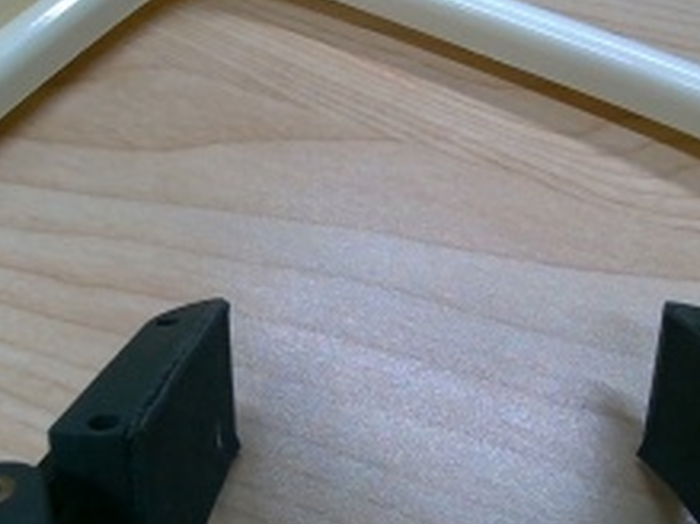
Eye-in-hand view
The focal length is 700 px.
Q1. Say how far the spot at pixel [599, 170] is from the spot at pixel [404, 244]. I need it in inches.
A1. ~1.6 inches.

Q2. Straight-line distance, the spot at pixel [311, 62] to the spot at pixel [145, 346], in inches?
A2. ~3.6 inches.

Q3. What's the distance from my viewpoint to the spot at pixel [148, 193], in inches?
A3. ~5.3 inches.

Q4. Identify the one closer to the camera: the spot at pixel [145, 346] or the spot at pixel [350, 480].
A4. The spot at pixel [145, 346].

Q5. Depth-wise, how much farther is the spot at pixel [311, 62] than the spot at pixel [385, 432], in inches?
A5. ~1.8 inches.

Q6. Quick one: depth of the spot at pixel [404, 244], in inches?
A6. ~4.9 inches.

